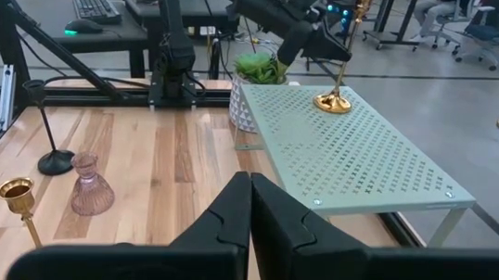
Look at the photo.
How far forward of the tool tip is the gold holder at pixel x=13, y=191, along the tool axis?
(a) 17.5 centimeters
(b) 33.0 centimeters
(a)
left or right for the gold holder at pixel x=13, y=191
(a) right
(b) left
(b)
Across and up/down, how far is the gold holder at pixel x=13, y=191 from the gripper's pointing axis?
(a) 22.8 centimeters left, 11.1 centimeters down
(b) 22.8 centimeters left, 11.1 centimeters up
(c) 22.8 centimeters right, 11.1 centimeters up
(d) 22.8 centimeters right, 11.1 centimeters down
(a)
